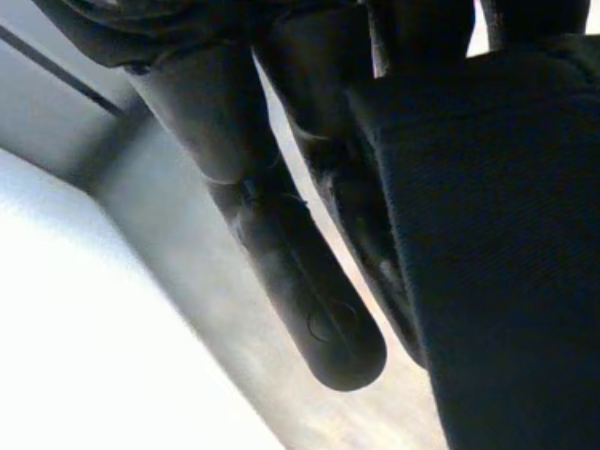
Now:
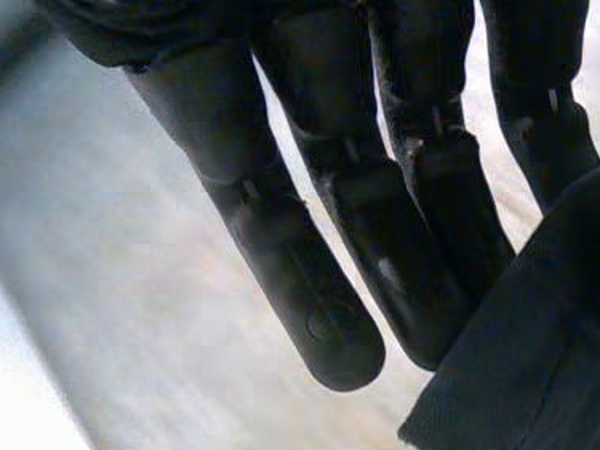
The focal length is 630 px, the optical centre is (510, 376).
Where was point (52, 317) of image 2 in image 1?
[241, 355]
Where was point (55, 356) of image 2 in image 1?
[250, 389]
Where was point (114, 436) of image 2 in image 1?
out of view
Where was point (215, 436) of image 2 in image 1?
out of view
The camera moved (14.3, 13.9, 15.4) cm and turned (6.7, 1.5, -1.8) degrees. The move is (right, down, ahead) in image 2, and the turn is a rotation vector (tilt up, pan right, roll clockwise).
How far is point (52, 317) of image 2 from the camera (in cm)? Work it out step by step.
Same point in image 1: (241, 355)
Lens distortion: too large to triangulate
Depth by eye ≈ 77.9 cm
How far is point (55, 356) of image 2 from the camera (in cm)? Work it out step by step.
Same point in image 1: (250, 389)
Lens distortion: too large to triangulate
Depth by eye ≈ 75.6 cm
